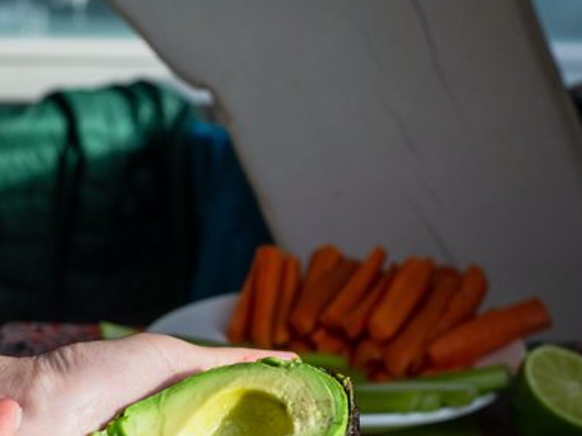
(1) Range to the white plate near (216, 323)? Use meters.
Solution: 1.39 m
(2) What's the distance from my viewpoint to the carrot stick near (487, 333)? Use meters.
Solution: 1.33 m
